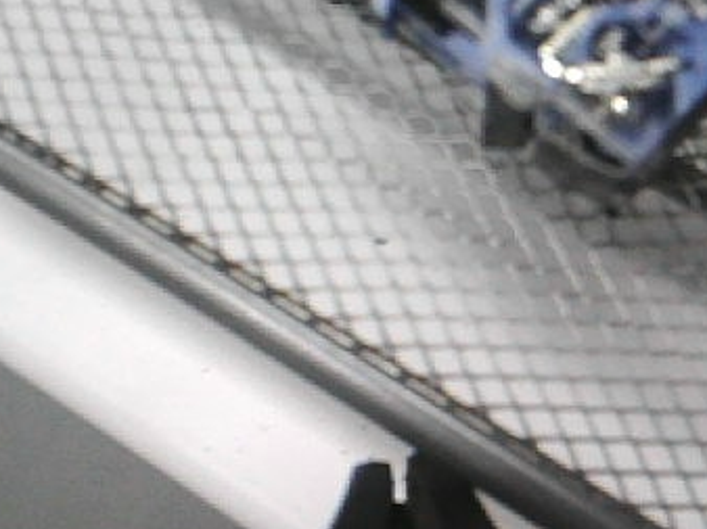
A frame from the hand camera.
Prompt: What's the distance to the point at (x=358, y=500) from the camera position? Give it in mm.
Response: I'd estimate 101 mm.

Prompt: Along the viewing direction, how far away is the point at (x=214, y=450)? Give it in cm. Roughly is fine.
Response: Close to 22 cm.

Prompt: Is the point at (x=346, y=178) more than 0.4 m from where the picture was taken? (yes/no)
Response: no

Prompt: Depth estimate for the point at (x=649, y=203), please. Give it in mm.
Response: Close to 216 mm.

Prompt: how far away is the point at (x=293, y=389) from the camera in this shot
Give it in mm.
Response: 218 mm from the camera.

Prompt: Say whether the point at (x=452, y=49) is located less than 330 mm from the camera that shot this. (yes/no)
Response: yes

